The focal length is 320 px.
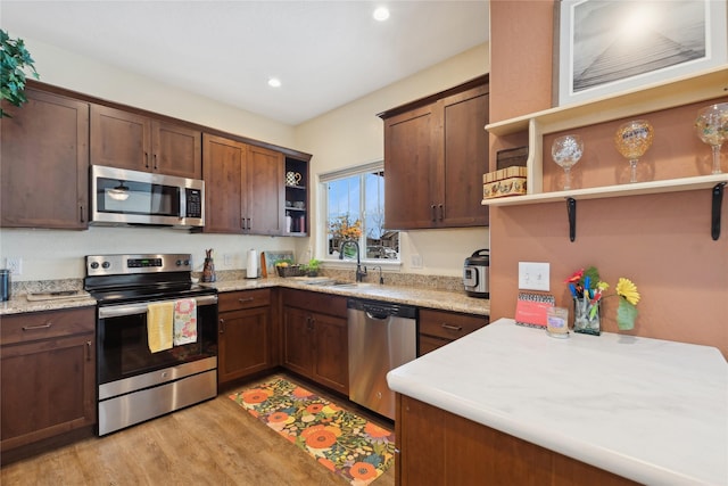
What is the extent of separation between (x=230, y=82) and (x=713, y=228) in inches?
135

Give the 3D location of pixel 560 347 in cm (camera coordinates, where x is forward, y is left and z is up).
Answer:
(109, -68, -36)

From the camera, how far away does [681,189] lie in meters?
1.10

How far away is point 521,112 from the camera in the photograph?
1482 mm

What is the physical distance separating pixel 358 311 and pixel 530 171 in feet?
5.00

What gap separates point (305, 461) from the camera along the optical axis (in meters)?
1.88

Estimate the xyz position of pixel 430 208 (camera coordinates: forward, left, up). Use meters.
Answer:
(2.32, -0.49, 0.25)

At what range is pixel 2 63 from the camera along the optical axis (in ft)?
5.89

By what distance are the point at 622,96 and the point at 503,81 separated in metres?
0.53

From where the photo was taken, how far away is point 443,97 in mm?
2248

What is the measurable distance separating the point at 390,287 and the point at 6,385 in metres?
2.50

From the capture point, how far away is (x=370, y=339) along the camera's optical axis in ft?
7.58

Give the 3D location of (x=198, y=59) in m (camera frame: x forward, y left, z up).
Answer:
(2.60, 1.36, 1.51)

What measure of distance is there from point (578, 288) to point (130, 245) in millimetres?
3264

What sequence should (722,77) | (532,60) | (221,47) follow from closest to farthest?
(722,77) < (532,60) < (221,47)

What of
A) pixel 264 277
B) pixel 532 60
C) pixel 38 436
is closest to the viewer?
pixel 532 60

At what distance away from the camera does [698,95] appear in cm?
110

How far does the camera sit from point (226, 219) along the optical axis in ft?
10.1

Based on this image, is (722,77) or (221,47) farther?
(221,47)

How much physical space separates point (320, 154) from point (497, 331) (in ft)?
9.96

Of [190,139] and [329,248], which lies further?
[329,248]

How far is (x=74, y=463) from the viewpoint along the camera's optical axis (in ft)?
6.07
